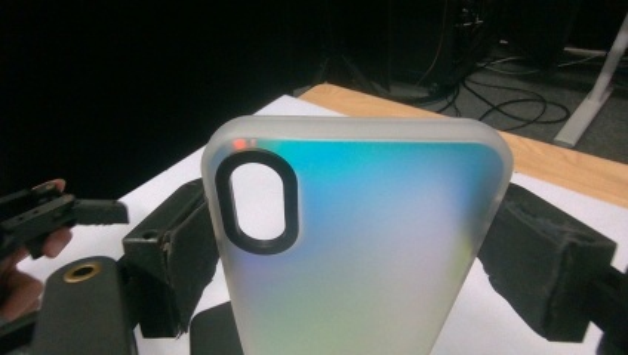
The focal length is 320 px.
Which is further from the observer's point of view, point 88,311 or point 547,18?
point 547,18

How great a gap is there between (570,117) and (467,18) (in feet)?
2.133

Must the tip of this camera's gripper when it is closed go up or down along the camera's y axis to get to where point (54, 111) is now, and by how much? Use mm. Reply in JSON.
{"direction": "up", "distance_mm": 166}

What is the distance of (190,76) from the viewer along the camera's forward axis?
3.461ft

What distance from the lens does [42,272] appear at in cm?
37.0

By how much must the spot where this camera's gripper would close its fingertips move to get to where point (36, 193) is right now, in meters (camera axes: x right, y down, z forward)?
(-0.240, 0.007, 0.154)

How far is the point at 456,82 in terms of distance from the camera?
1.625 m

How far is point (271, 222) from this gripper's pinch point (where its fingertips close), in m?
0.269

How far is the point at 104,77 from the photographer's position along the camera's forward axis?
844mm

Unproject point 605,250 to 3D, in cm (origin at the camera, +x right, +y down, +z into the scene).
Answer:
(5.6, 1.4, 6.1)

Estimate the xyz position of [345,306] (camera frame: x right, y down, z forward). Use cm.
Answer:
(0.9, 3.7, 9.0)

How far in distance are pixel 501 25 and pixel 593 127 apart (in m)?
0.798

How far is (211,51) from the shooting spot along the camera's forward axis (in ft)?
3.574

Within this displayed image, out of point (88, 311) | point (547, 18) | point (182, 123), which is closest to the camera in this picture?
point (88, 311)

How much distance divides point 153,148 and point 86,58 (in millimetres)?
309

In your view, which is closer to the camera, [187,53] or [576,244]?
[576,244]

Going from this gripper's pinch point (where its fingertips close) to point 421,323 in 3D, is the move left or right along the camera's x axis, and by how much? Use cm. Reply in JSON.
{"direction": "right", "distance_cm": 2.3}

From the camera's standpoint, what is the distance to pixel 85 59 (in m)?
0.796

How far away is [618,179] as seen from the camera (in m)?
0.357

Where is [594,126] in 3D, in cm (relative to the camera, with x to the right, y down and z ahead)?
(113.4, -20.4, 128.8)

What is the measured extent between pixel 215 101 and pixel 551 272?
47.75 inches

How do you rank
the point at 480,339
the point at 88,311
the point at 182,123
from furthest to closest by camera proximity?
1. the point at 182,123
2. the point at 480,339
3. the point at 88,311

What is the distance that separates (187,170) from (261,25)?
0.955 metres

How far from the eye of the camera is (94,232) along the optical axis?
0.404 meters

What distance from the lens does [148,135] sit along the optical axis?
0.995m

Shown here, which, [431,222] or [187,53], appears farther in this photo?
[187,53]

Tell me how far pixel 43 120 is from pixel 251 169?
65.4cm
